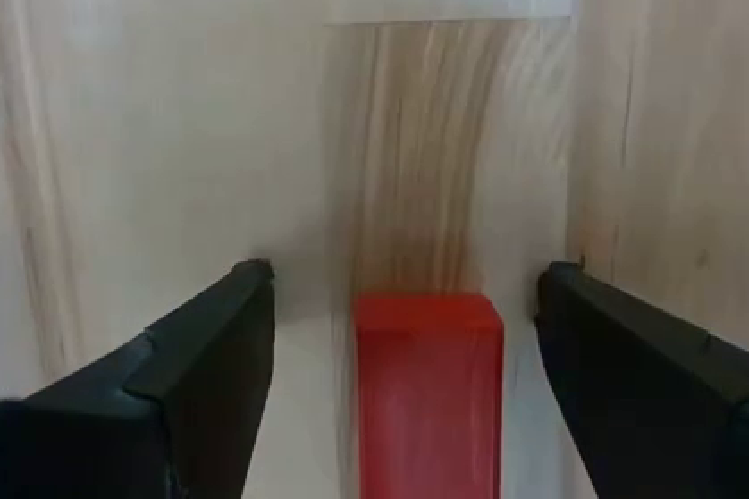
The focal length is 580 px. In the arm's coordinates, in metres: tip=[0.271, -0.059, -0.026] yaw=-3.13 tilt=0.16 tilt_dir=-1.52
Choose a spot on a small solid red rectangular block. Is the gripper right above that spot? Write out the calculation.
Small solid red rectangular block: pixel (431, 337)
Going straight down, the gripper lands at: (408, 283)
Gap right in the picture: about 0.001 m
Gap up in the picture: about 0.002 m
Picture right, in the arm's axes = (cos(yaw), sin(yaw)) = (cos(-3.13), sin(-3.13)) = (-1.000, -0.012)
Picture up, in the arm's axes = (-sin(yaw), cos(yaw)) = (0.012, -1.000)
Move = gap right * picture right + gap up * picture up = 0.001 * (-1.000, -0.012) + 0.002 * (0.012, -1.000) = (-0.001, -0.002) m
New position = tip + move = (0.271, -0.059) + (-0.001, -0.002) = (0.270, -0.061) m
Length of the move = sqrt((-0.001)^2 + (-0.002)^2) = 0.002 m
Lined up (within 0.02 m)? 0.002 < 0.02, so yes
